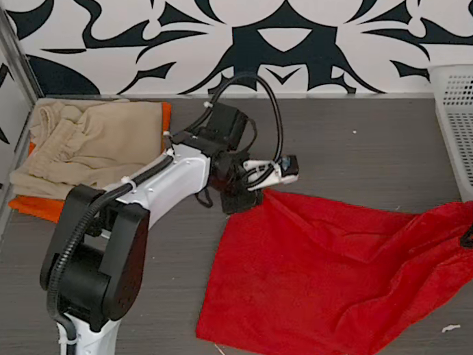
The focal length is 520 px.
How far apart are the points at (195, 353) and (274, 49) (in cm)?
67.3
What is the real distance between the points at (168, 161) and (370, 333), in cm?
43.1
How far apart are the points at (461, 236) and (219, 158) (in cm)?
40.8
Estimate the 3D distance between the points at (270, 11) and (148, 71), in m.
0.326
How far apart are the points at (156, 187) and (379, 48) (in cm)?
75.2
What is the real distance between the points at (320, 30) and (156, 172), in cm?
65.4
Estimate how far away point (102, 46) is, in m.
1.189
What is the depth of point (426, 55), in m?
1.210
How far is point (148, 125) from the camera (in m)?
1.130
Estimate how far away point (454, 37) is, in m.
1.175
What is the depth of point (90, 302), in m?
0.535
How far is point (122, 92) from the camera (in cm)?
128.6
